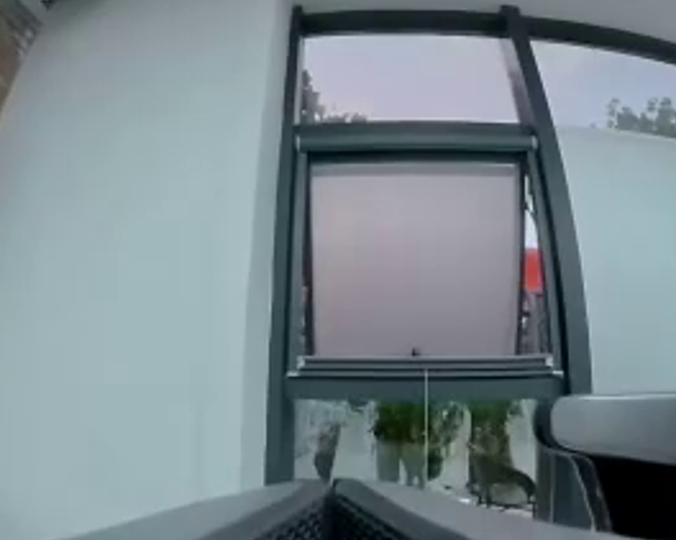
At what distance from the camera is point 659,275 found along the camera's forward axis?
3.766 feet

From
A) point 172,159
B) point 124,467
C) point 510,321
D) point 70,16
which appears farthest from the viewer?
point 70,16

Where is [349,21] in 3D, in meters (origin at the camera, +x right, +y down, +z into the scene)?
(0.056, -1.100, 1.564)

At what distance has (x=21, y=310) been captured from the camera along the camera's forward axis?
0.984m

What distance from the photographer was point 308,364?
113.6 cm

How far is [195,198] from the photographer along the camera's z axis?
1.021 metres

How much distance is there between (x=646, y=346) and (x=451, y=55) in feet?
4.443

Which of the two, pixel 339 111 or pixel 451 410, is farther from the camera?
pixel 339 111

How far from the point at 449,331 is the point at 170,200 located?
0.947 m

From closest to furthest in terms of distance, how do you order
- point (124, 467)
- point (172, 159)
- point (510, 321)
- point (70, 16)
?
point (124, 467) < point (172, 159) < point (510, 321) < point (70, 16)

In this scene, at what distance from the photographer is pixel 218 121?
1.091m

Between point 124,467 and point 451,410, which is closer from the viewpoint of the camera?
point 124,467

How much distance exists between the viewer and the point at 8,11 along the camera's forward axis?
1.171 metres

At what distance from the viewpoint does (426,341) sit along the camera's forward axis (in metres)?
1.231

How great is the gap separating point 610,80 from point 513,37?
47.5 cm

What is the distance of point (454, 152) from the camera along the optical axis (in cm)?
130.7

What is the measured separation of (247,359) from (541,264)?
3.151ft

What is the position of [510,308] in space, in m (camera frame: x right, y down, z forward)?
(0.582, 0.125, 1.239)

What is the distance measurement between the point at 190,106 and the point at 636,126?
1697mm

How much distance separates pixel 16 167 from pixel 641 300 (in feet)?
7.339

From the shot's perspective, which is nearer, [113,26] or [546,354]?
[546,354]

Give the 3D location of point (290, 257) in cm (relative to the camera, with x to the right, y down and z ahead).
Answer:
(-15.1, -4.2, 122.3)

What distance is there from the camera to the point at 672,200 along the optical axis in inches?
48.38
